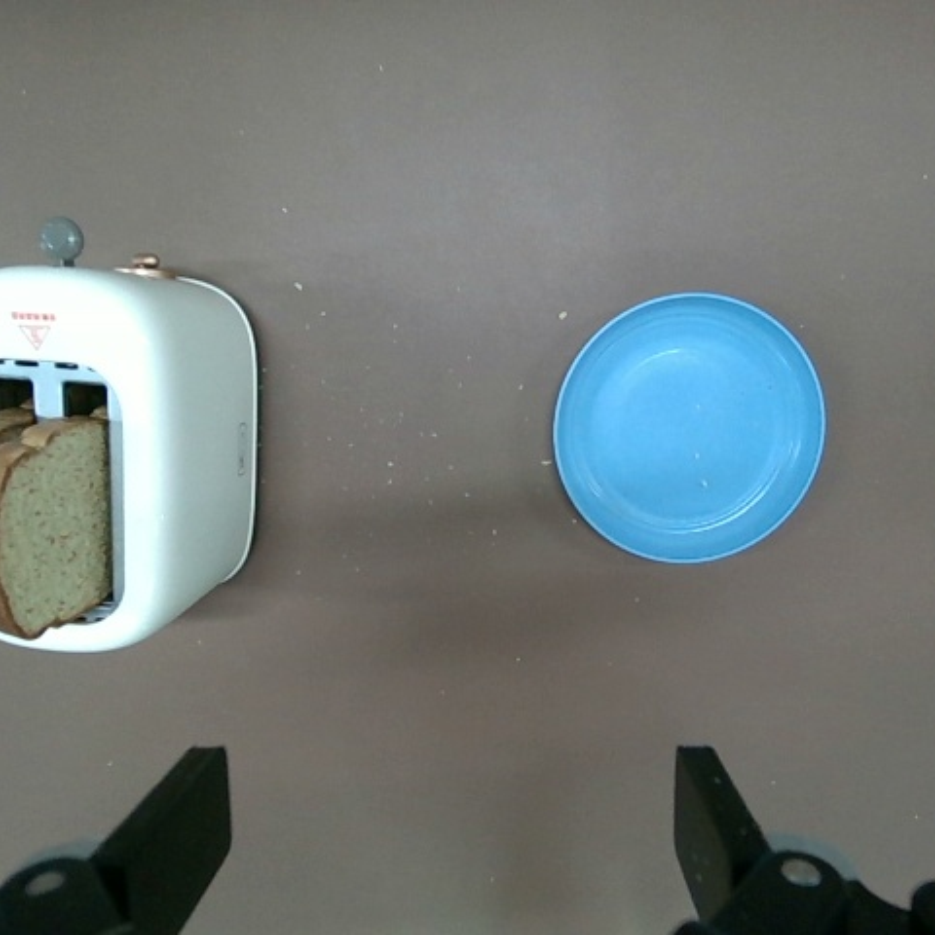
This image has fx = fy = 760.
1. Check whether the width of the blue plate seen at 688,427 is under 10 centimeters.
no
